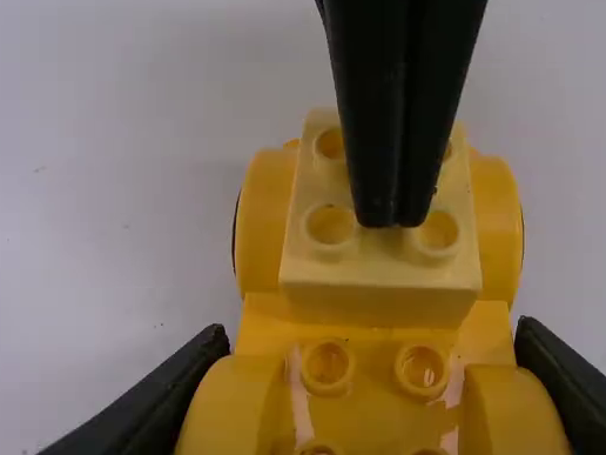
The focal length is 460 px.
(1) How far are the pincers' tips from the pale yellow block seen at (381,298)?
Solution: 23 mm
